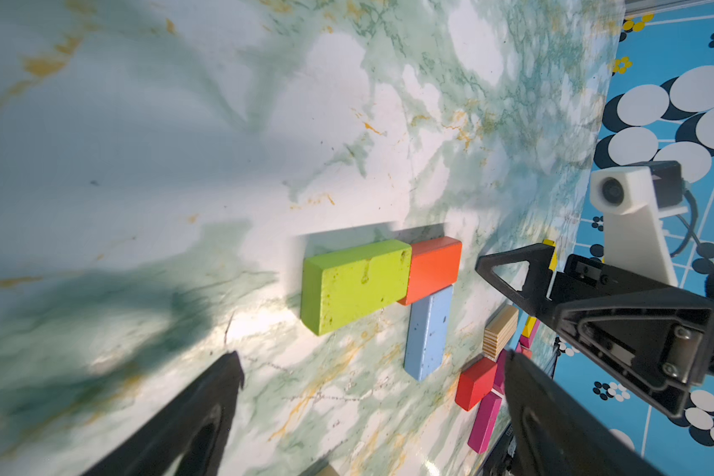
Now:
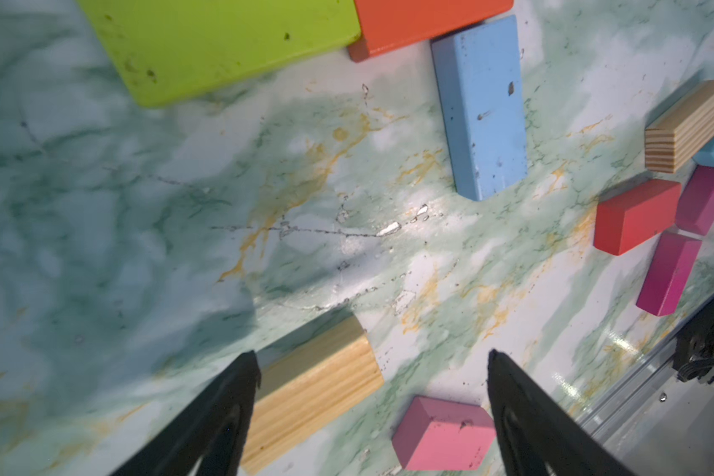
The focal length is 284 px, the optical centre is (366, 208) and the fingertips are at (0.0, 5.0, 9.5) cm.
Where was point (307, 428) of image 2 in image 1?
out of view
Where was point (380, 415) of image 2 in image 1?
out of view
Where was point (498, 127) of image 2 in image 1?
[436, 338]
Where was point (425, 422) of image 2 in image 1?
out of view
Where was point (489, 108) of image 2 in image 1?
[436, 329]
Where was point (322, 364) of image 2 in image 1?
out of view
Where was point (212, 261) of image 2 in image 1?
[271, 425]
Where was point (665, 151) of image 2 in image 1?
[492, 345]
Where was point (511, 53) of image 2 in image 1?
[448, 302]
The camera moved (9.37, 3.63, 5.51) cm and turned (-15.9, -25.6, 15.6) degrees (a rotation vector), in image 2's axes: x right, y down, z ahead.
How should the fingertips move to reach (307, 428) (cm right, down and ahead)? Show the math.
In image 1: out of view, so can't triangulate
Depth ≈ 11.4 cm
Right of the camera ≈ -2.4 cm
Down from the camera ≈ 8.3 cm
From the fingertips = (right, down, depth) - fingertips = (-2.4, 8.3, 11.4) - (0.0, 5.0, 9.5) = (-2.4, 3.3, 1.9) cm
Would the fingertips close on that exact spot? no
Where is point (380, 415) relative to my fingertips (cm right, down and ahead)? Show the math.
In image 1: out of view, so can't triangulate
Depth ≈ 14.9 cm
Right of the camera ≈ 0.7 cm
Down from the camera ≈ 10.2 cm
From the fingertips = (right, down, depth) - fingertips = (0.7, 10.2, 14.9) - (0.0, 5.0, 9.5) = (0.7, 5.2, 5.4) cm
Would the fingertips close on that exact spot? no
